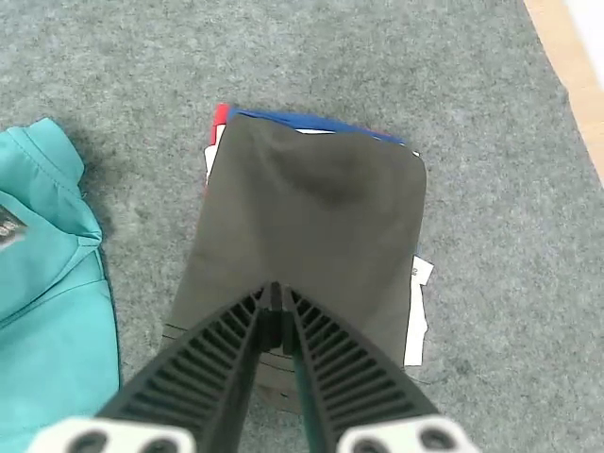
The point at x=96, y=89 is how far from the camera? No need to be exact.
33 centimetres
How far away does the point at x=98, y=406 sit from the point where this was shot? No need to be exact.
29 centimetres
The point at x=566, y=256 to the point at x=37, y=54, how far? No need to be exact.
47 centimetres
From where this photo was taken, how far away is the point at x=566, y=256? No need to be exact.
38 centimetres
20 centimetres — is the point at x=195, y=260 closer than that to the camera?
Nope
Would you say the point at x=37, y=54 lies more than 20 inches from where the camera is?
Nope
